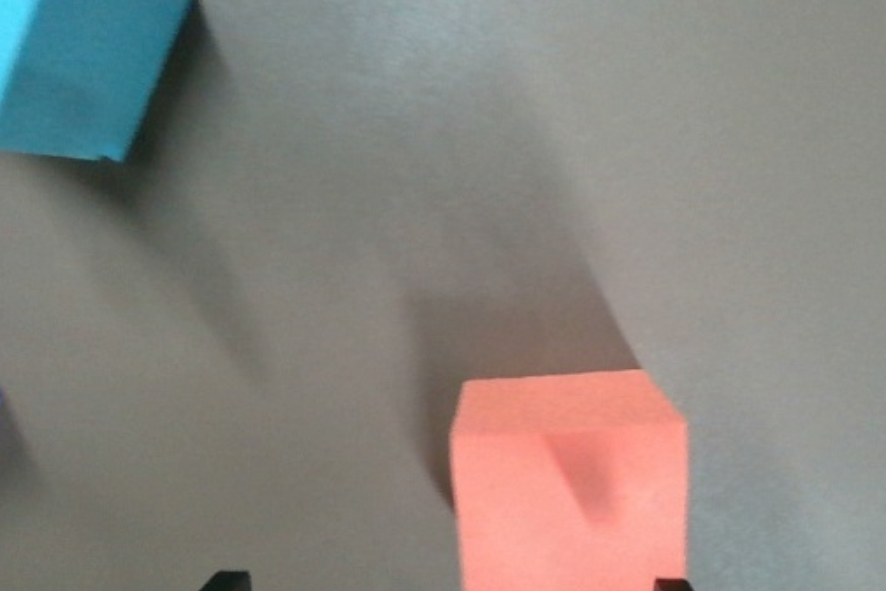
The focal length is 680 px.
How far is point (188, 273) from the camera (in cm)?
22.2
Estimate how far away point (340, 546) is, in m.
0.242
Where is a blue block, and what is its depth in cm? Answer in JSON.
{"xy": [55, 21], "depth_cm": 16.1}
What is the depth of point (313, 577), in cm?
24.5
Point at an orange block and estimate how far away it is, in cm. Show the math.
Position in the image: (566, 461)
Edges: (458, 516), (686, 503)
Size in pixels = sqrt((686 - 458)**2 + (516 - 503)**2) = 228 px
Actual size ~ 5.9 cm
Distance from the camera = focal length * actual size / size in pixels = 680 * 5.9 / 228 = 17.6 cm
